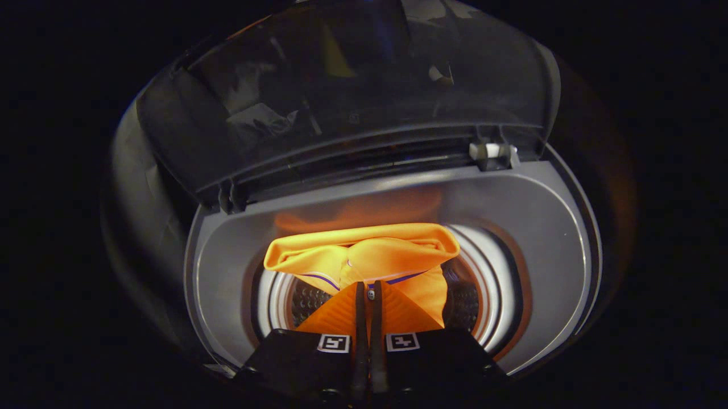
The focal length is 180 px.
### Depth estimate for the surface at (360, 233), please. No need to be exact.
16 centimetres

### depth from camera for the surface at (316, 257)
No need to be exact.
15 centimetres

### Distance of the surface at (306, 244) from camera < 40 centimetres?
yes

